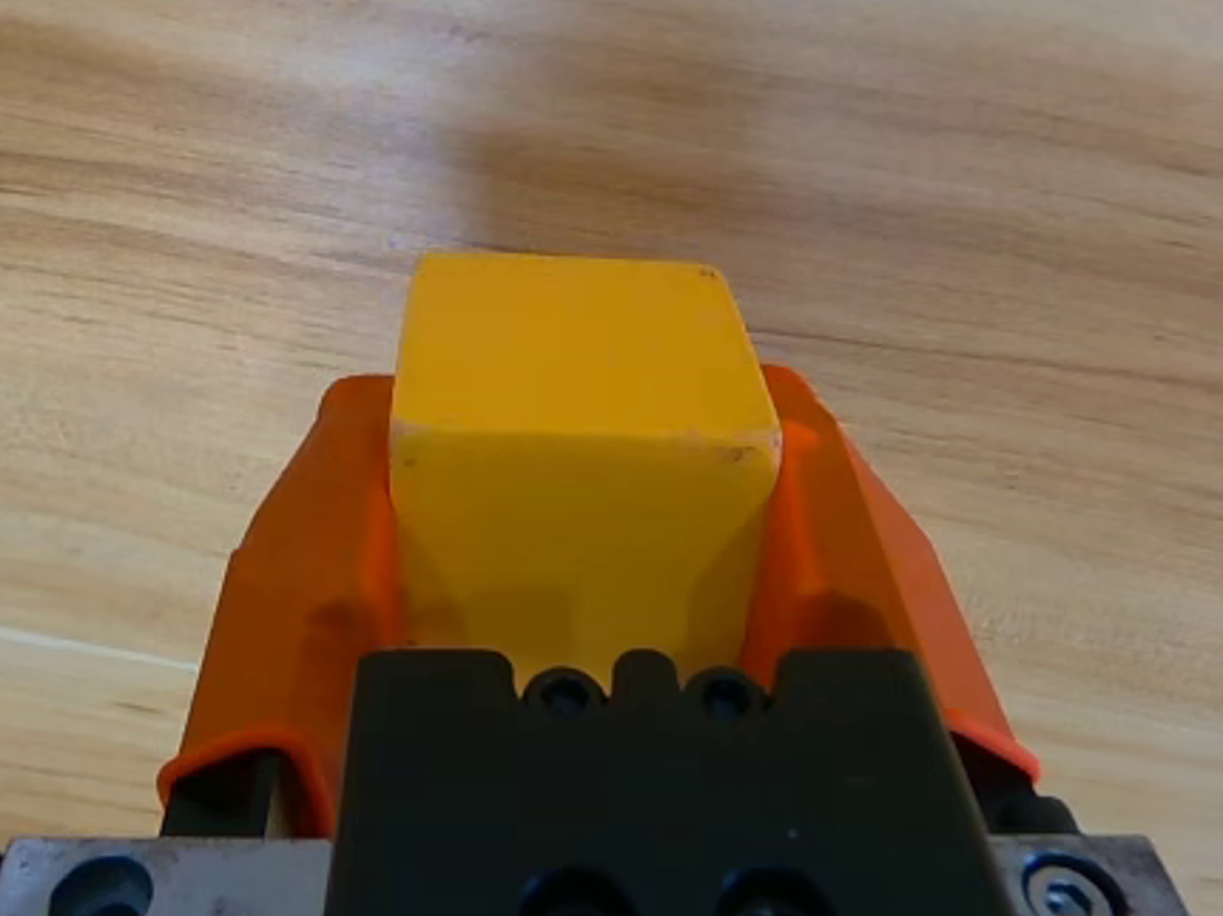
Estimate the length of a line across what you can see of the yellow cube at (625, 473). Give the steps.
Real size ≈ 3.9 cm
Endpoints: (389, 462), (776, 480)
Apparent size = √((776 − 389)² + (480 − 462)²) = 387 px
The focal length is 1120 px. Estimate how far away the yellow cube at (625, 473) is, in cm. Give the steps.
Distance from the camera = focal length × real size ÷ apparent size = 1120 × 3.9 ÷ 387 = 11.3 cm
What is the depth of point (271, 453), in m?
0.211
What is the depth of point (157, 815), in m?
0.251
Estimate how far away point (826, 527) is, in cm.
10.9
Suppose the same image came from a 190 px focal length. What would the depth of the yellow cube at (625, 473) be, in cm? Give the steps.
Distance from the camera = focal length × real size ÷ apparent size = 190 × 3.9 ÷ 387 = 1.9 cm
